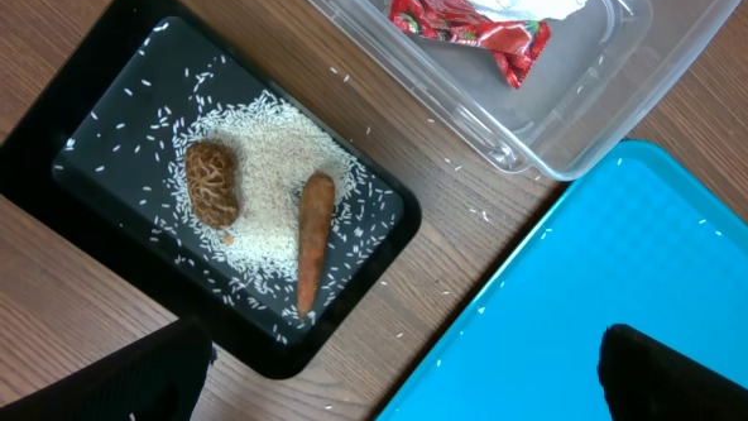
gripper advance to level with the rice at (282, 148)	24.5 cm
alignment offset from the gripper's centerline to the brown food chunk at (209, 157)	14.8 cm left, 3.8 cm down
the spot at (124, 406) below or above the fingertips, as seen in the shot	below
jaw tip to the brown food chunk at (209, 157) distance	26.7 cm
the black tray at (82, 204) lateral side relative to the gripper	left
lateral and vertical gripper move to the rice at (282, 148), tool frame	10.0 cm left, 4.1 cm down
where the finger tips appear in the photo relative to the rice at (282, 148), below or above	below
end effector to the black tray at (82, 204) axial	21.9 cm
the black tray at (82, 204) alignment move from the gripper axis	26.0 cm left, 7.9 cm down
